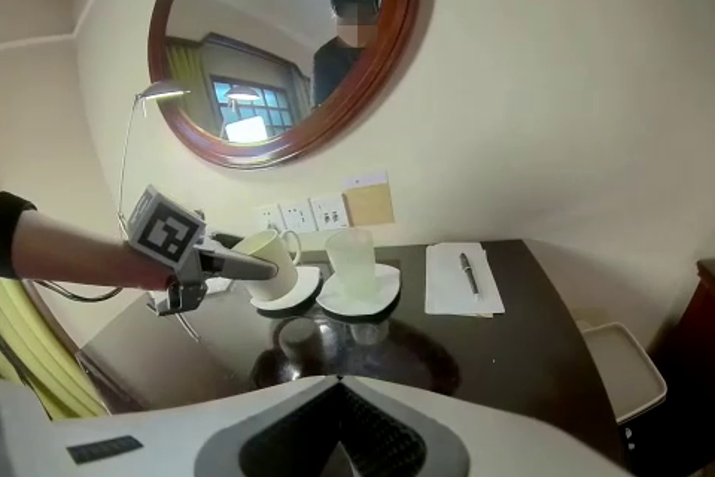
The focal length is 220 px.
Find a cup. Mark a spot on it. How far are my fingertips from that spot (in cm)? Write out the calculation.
Where the fingertips would meet: at (325, 365), depth ≈ 10.7 cm
Cup: at (358, 257), depth ≈ 32.7 cm
Forward = object depth − fingertip depth = 32.7 − 10.7 = 22.0 cm
Right of the fingertips ≈ 3.5 cm
Down from the fingertips ≈ -5.8 cm
Total distance = √(forward² + right² + down²) = √(22.0² + 3.5² + (-5.8)²) = 23.0 cm
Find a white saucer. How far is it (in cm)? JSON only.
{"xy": [331, 297], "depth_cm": 39.5}
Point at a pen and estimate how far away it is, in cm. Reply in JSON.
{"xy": [464, 260], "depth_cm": 38.7}
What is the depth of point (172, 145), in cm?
60.9
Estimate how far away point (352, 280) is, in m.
0.348
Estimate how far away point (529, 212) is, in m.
0.385
